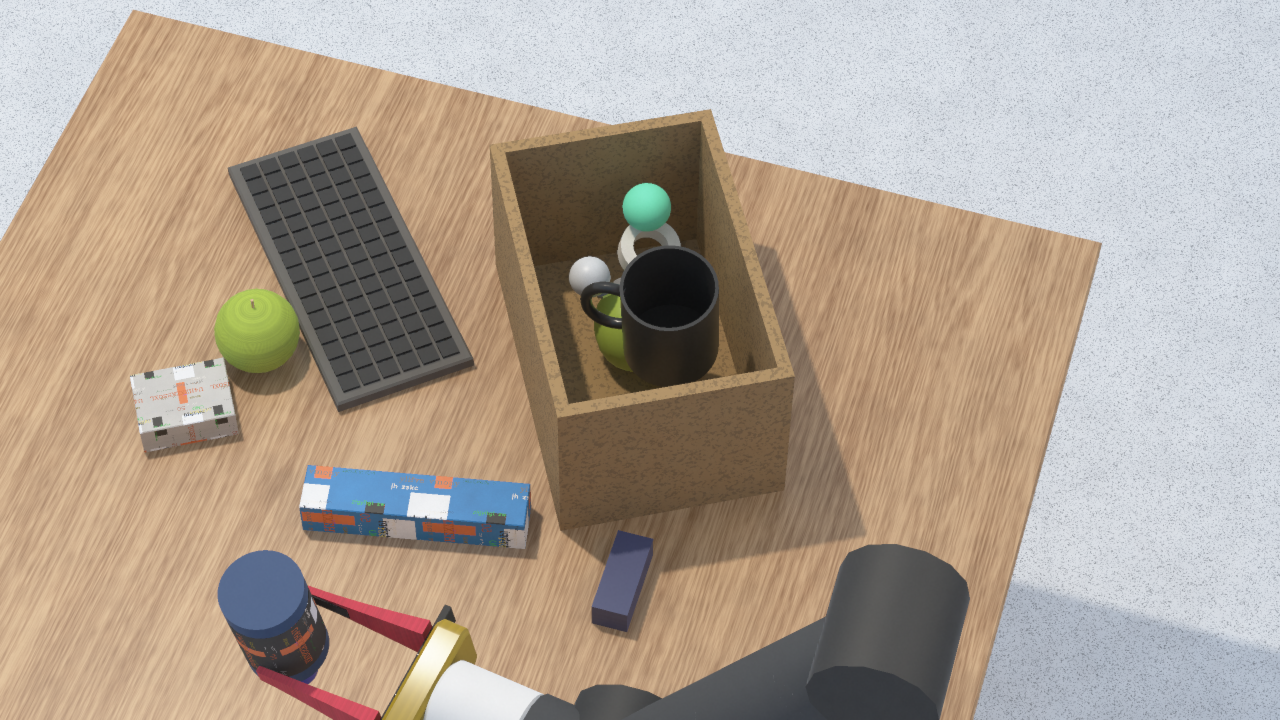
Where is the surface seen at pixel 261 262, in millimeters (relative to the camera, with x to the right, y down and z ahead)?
(-351, -90, 2596)

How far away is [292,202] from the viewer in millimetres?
2617

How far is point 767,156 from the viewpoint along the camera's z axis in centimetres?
351.3

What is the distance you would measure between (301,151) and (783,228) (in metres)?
0.462

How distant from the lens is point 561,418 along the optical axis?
2289 mm

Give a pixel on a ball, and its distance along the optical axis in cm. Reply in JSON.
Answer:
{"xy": [588, 273], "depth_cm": 244.5}

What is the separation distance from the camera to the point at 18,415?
2.491m

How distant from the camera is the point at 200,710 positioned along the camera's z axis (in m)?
2.316

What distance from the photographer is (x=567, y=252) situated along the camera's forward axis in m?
2.587

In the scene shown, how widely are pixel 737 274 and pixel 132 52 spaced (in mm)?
702

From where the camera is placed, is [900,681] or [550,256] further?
[550,256]

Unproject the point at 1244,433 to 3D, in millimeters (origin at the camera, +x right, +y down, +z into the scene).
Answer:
(705, 86, 3268)

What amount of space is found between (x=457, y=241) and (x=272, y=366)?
22.9 centimetres

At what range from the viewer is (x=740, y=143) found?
3525 millimetres

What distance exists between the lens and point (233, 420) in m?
2.462

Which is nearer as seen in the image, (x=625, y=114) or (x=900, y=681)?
(x=900, y=681)

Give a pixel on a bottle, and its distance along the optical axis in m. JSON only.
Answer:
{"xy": [274, 615], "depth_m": 2.009}

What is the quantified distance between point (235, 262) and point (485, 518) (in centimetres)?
39.2

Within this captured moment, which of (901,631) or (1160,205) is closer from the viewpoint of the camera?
(901,631)
